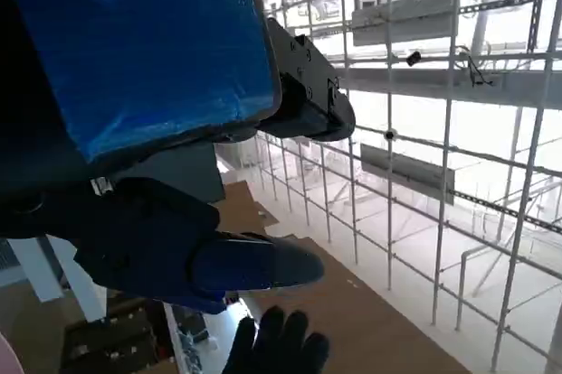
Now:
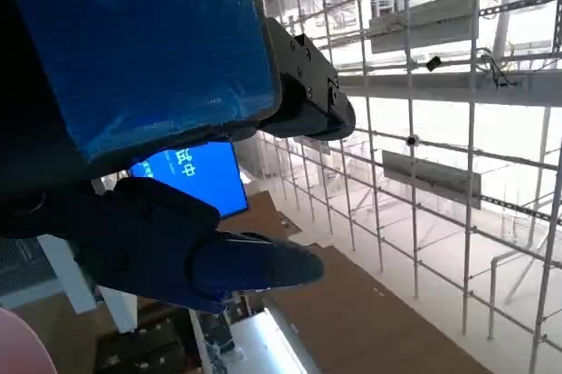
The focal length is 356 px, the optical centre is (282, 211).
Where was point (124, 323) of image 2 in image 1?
[93, 312]
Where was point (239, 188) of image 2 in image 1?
[216, 177]
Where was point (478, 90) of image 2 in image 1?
[455, 88]
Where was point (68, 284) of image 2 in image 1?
[31, 271]
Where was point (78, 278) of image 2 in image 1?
[43, 265]
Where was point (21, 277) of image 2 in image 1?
out of view
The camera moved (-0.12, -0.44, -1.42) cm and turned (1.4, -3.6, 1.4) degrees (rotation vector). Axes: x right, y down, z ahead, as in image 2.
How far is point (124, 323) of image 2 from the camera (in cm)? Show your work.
In image 1: (93, 312)
Lens distortion: small
Corrected for the turn = (93, 312) rotated by (-1.4, 3.6, -1.4) degrees = (122, 322)
Parallax in x = 122 - 124 = -2 px, too small to triangulate
Depth ~ 100.2 cm
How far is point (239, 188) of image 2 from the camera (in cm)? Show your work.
In image 1: (216, 177)
Lens distortion: small
Corrected for the turn = (216, 177) rotated by (-1.4, 3.6, -1.4) degrees = (238, 187)
Parallax in x = 238 - 239 = -1 px, too small to triangulate
Depth ~ 119.9 cm
